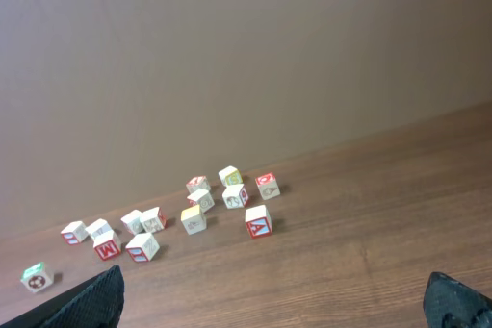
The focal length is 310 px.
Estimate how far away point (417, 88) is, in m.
0.579
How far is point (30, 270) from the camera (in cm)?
47.7
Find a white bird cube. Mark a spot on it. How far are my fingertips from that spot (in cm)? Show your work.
Where the fingertips would meet: pixel (273, 286), depth ≈ 9.5 cm
White bird cube: pixel (38, 277), depth ≈ 47.2 cm
Ahead = object depth − fingertip depth = 47.2 − 9.5 = 37.7 cm
Right of the fingertips ≈ -35.9 cm
Down from the fingertips ≈ 12.6 cm
Distance = √(ahead² + right² + down²) = √(37.7² + (-35.9)² + 12.6²) = 53.6 cm
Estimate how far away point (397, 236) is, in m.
0.354
